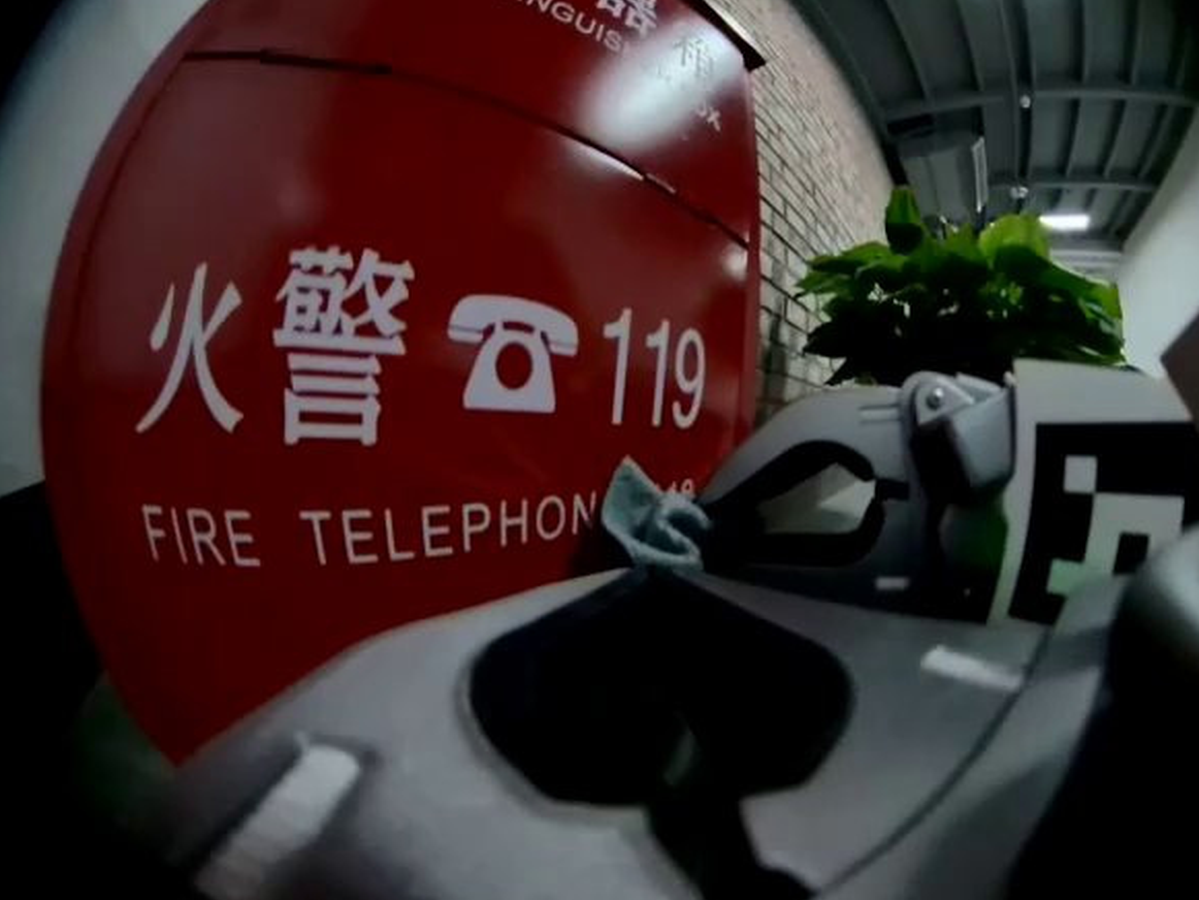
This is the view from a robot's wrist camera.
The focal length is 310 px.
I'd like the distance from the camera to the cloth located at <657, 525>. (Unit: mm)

127 millimetres

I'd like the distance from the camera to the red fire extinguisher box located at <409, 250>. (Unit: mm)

78 millimetres

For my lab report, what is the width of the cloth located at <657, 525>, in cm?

3.3 centimetres

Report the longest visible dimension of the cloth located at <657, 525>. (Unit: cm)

4.8 centimetres

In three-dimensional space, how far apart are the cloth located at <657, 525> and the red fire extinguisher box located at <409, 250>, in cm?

13.5 centimetres

